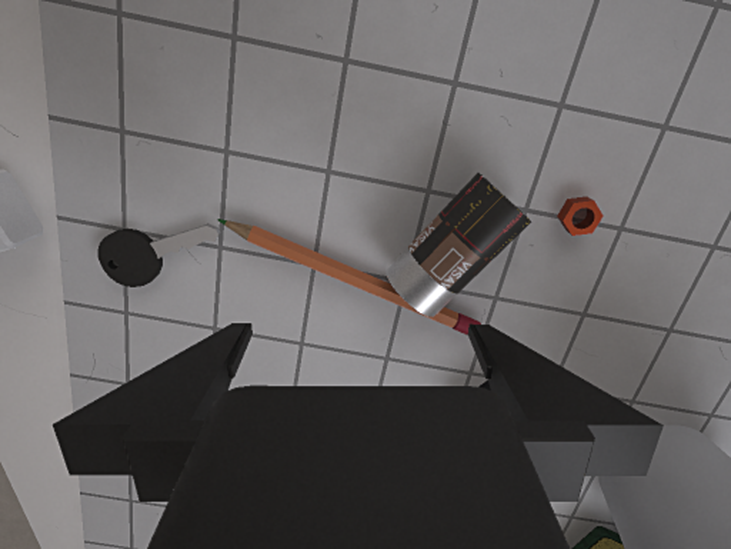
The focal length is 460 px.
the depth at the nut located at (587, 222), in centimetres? 17.5 centimetres.
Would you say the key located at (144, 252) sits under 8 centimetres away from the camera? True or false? False.
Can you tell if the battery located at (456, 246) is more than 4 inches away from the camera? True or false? True.
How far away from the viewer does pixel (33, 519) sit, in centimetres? 25.4 centimetres.
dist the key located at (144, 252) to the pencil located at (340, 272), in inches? 3.1 inches.
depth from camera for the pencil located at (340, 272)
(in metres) 0.182 metres.
